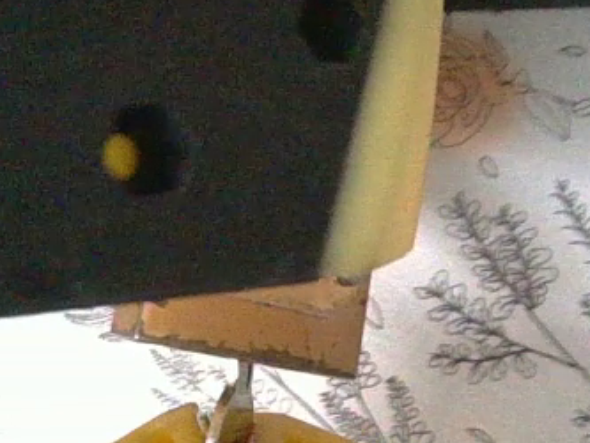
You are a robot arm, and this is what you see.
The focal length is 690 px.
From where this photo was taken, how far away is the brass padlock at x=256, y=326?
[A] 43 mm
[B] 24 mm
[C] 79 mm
[C] 79 mm

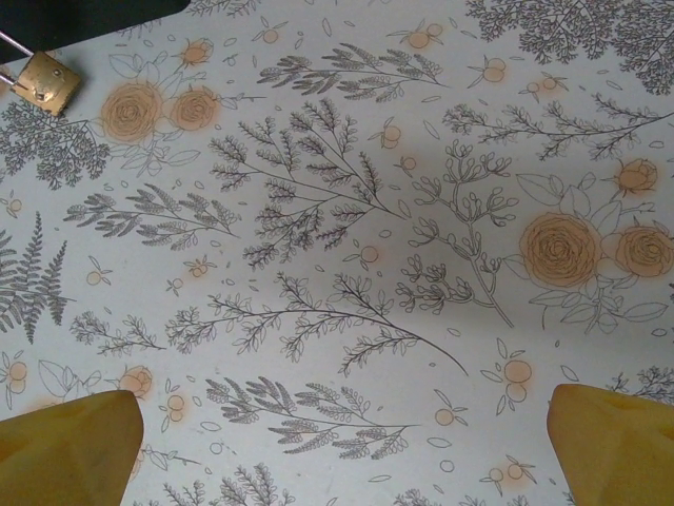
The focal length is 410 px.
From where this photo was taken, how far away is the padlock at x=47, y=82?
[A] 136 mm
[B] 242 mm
[B] 242 mm

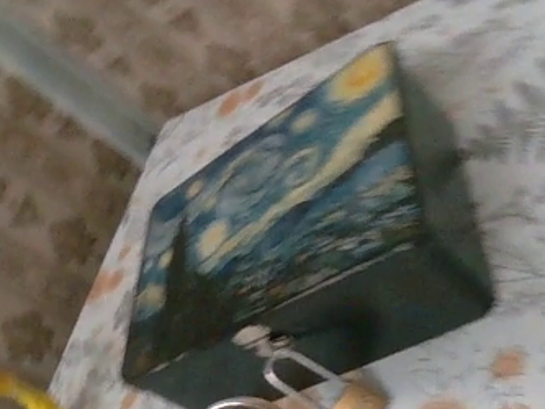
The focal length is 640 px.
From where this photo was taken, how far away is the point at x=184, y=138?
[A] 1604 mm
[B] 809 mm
[B] 809 mm

